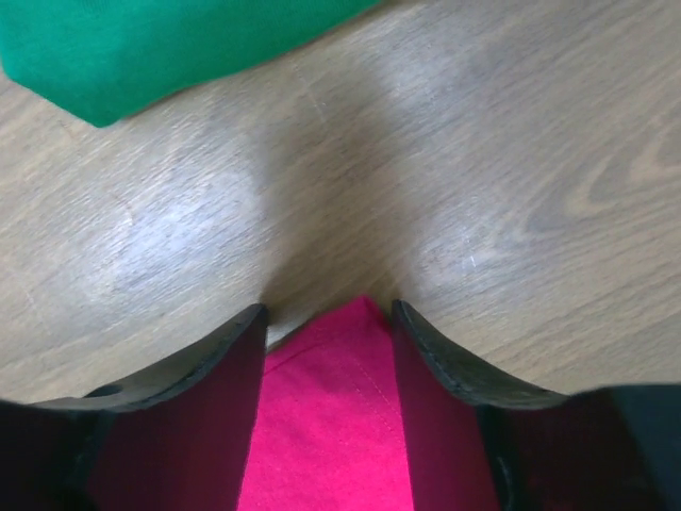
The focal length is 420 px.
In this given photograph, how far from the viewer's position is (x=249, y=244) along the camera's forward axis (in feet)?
0.470

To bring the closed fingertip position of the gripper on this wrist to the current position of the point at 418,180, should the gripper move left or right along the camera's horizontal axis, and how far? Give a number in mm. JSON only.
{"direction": "right", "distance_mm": 30}

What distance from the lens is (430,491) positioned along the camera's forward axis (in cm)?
8.4

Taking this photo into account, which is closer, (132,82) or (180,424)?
(180,424)

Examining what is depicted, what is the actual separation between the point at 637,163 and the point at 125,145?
165mm

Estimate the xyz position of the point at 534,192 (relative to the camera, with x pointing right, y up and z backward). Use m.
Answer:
(0.063, 0.022, -0.138)

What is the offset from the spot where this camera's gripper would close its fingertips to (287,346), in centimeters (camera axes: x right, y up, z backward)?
(-1.5, -1.3, -0.6)

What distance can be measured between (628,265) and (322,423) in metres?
0.126

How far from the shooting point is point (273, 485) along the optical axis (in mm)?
175

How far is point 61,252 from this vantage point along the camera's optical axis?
0.473 ft

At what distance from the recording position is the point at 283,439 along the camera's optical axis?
0.550 ft

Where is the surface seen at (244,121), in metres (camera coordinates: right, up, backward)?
(-0.031, 0.043, -0.131)

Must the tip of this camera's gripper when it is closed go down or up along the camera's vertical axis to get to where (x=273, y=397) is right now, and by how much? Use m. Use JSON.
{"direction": "down", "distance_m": 0.034}

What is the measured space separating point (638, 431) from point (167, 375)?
0.258 feet

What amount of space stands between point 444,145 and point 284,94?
52 mm

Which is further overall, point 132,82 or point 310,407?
point 310,407

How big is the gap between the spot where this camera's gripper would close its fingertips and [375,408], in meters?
0.045

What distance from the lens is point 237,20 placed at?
10.1cm

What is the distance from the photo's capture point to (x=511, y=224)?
141 millimetres

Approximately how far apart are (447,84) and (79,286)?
0.142 m

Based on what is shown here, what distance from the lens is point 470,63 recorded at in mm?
125

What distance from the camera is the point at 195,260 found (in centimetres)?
14.5

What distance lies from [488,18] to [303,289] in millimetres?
102

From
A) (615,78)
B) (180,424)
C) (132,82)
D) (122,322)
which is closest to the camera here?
(180,424)

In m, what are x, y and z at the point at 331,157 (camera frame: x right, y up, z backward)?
(-0.004, 0.032, -0.134)

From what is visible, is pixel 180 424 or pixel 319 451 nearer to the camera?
pixel 180 424

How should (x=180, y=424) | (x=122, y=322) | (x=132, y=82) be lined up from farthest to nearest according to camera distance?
1. (x=122, y=322)
2. (x=132, y=82)
3. (x=180, y=424)
